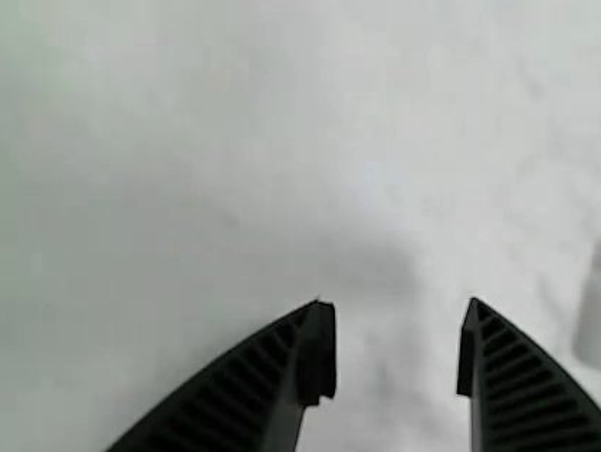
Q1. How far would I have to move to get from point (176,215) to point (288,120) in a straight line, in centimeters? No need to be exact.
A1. 3 cm

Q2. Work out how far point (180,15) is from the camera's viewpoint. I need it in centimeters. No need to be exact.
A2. 14 cm

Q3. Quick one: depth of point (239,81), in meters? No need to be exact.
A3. 0.14 m

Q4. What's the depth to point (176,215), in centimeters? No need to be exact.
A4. 15 cm

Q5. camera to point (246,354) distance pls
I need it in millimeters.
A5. 112 mm

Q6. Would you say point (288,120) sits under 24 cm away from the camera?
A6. Yes

